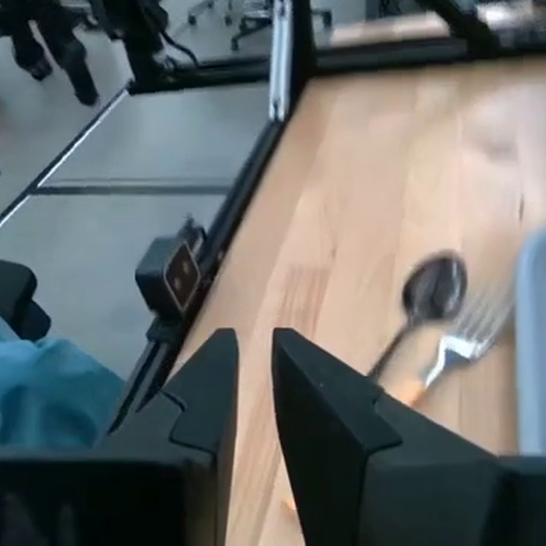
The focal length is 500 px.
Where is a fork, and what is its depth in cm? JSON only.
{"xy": [469, 340], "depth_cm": 31.4}
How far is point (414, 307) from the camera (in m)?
0.34
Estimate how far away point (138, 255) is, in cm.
172.0
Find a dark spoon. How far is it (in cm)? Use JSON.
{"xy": [436, 287], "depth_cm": 33.9}
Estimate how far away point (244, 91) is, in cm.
68.0
